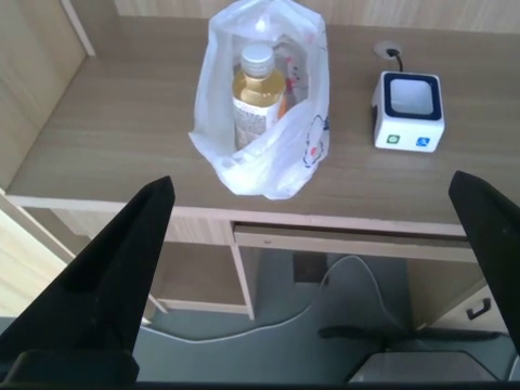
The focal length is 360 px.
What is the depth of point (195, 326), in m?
1.105
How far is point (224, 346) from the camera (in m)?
1.074
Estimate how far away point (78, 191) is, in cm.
52.2
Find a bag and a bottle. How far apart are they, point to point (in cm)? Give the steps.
Bag: pixel (267, 169), depth ≈ 42.0 cm
Bottle: pixel (259, 85), depth ≈ 42.5 cm
Difference across the image ≈ 10.1 cm
Depth difference = 42.5 - 42.0 = 0.5 cm
Straight-line distance = √(difference across the image² + depth difference²) = √(10.1² + 0.5²) = 10.1 cm
